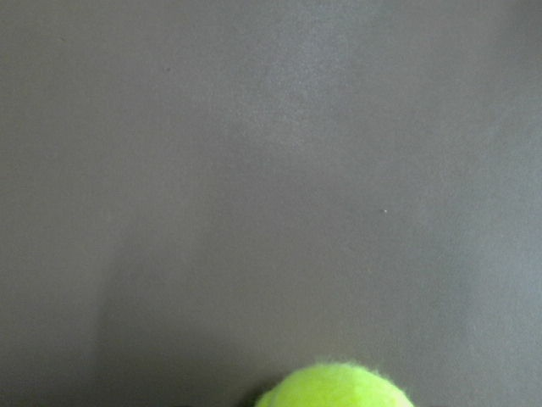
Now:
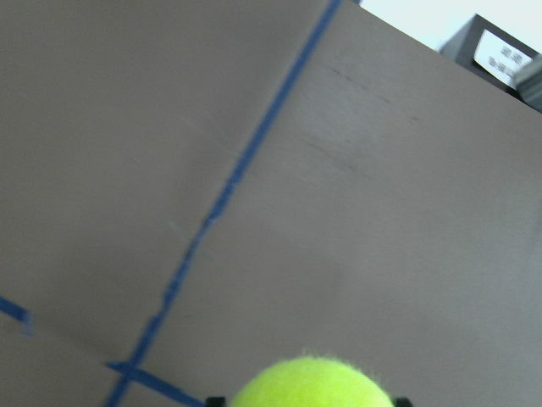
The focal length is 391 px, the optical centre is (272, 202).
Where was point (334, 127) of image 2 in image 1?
out of view
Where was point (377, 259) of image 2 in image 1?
[193, 52]
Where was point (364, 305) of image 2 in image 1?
[161, 145]
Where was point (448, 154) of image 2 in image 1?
out of view
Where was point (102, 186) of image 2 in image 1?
out of view
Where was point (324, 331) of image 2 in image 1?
[67, 195]
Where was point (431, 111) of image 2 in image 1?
out of view
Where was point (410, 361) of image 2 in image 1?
[258, 258]
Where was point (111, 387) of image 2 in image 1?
out of view
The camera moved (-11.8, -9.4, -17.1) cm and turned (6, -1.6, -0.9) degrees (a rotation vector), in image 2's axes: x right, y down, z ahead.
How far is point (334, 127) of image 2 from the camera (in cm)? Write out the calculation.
Match in image 1: out of view, so can't triangulate
Depth ~ 35.3 cm
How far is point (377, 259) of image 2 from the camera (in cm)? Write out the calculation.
Match in image 1: (193, 52)
Lens distortion: small
Corrected for the turn = (193, 52) rotated by (-6, 1.6, 0.9) degrees = (209, 97)
Disparity in x = 209 - 377 = -168 px
Pixels from centre = 209 - 272 = -63 px
Depth = (focal length * move right - pixels from centre * move ahead) / disparity = (391 * (-11.8) - (-63) * (-17.1)) / (-168) = (-4613.8 - 1077.3) / (-168) = -5691.1 / (-168) = 33.9 cm
